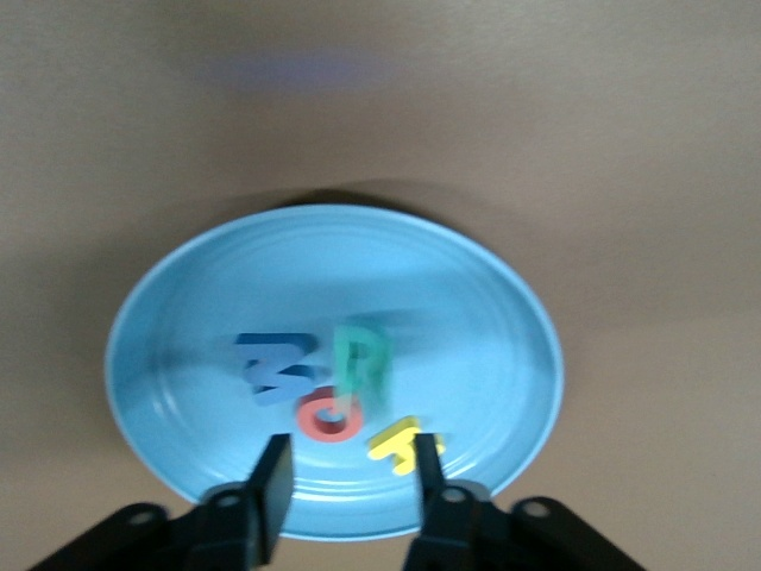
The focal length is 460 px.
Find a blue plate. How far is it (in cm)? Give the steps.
Position in the image: (300, 273)
Edges: (107, 373), (561, 373)
Size in pixels = 561 − 107 = 454 px
Actual size ≈ 19.0 cm
Distance = focal length × actual size ÷ size in pixels = 460 × 19.0 ÷ 454 = 19.3 cm
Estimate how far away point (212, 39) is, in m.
0.151
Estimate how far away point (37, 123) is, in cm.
16.2
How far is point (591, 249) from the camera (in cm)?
19.6
